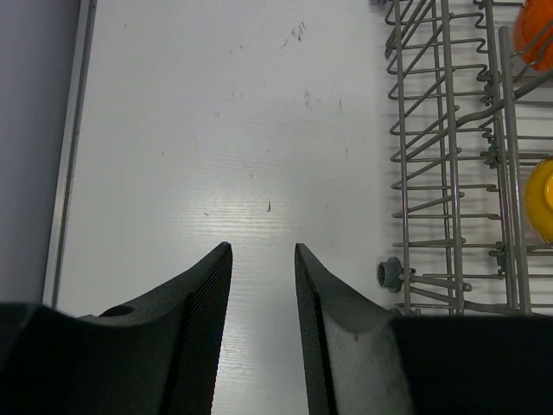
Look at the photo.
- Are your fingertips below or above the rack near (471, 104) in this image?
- below
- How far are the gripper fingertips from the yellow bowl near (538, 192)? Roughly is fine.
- 29 centimetres
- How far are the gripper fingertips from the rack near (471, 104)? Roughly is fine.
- 37 centimetres
